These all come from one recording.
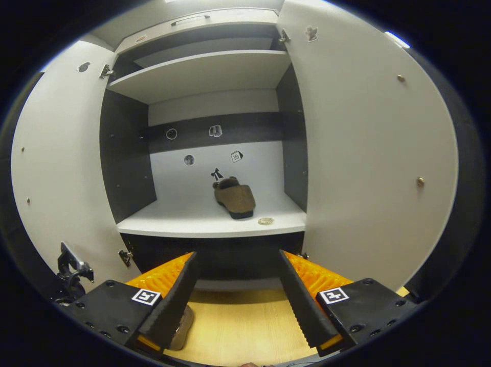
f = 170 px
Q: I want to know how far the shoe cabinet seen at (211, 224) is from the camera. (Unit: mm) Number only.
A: 340
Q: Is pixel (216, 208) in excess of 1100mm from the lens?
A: No.
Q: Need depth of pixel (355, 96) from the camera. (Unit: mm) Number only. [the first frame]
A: 129
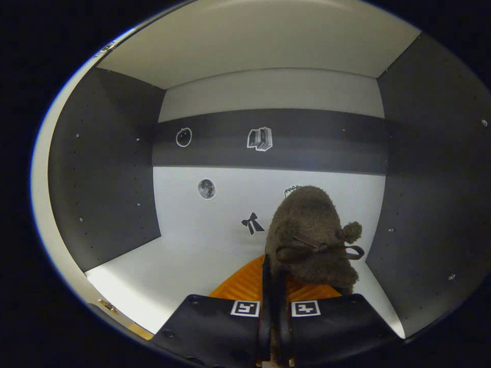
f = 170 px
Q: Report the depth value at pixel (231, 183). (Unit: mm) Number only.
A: 301
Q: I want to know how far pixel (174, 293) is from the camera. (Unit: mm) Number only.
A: 181
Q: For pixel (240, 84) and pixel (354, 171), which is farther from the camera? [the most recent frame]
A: pixel (240, 84)
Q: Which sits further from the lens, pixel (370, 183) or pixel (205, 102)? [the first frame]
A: pixel (205, 102)
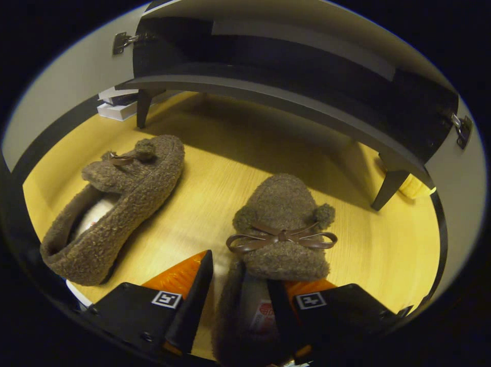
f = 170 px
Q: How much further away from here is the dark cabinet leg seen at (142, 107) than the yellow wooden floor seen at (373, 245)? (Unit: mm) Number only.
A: 48
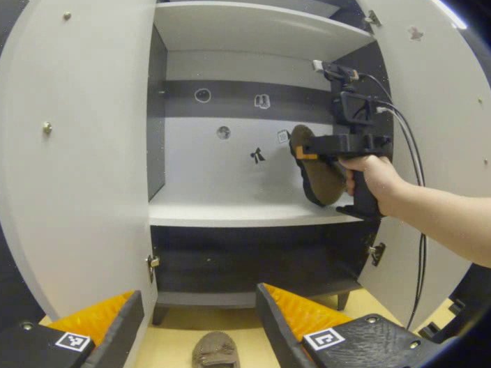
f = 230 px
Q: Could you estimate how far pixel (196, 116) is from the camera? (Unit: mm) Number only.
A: 559
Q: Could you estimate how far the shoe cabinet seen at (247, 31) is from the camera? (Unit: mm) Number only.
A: 440
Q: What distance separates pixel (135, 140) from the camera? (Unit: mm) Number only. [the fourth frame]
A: 267
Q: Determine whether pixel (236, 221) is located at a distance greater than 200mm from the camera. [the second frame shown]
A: Yes.
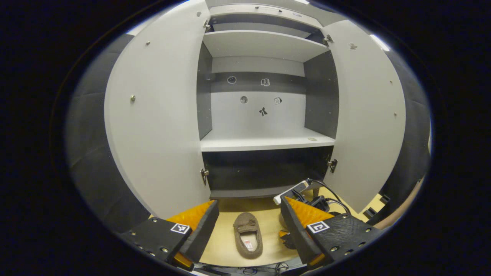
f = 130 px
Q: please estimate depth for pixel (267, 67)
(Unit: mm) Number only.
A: 519
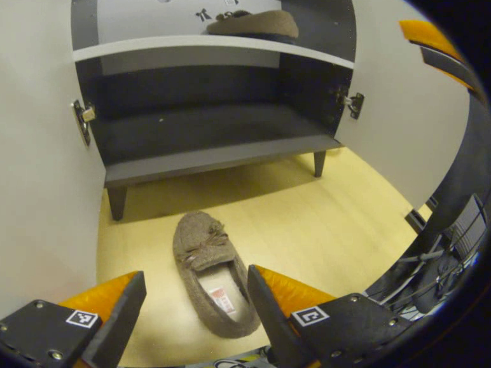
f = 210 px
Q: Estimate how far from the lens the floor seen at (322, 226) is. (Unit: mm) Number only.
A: 336
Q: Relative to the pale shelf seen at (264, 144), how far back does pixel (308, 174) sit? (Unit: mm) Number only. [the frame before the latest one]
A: 117
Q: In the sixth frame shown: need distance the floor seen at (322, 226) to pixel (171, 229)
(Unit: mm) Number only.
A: 256
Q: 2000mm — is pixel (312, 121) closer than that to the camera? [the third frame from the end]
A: Yes.
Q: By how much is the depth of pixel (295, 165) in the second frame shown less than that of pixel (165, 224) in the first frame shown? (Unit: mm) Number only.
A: 77
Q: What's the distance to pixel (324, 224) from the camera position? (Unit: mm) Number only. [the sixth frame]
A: 340
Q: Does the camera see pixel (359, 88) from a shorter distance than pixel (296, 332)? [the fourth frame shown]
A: No.
